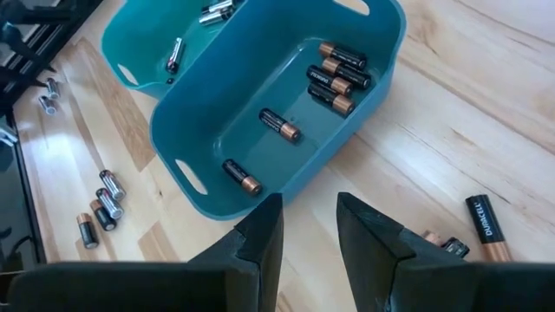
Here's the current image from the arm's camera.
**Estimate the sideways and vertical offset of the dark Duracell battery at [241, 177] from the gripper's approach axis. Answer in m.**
0.05 left, 0.06 down

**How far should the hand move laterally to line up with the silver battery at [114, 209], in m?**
0.21 left

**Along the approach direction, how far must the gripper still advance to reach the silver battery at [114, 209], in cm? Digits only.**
20

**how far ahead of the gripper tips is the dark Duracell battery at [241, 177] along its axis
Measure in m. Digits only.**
0.16

